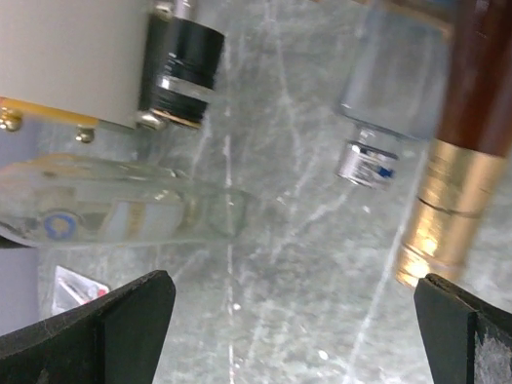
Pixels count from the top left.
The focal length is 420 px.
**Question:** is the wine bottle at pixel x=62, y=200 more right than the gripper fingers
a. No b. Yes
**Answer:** a

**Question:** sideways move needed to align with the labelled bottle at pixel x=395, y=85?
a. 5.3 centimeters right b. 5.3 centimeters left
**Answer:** a

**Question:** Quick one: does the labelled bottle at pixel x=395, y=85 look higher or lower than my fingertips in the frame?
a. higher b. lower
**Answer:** a

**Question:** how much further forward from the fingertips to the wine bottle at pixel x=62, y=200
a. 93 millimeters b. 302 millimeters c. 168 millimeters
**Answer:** c

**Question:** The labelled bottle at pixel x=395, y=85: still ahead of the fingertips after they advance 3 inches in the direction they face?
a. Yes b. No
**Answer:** a

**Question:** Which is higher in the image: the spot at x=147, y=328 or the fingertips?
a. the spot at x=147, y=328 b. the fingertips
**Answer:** b

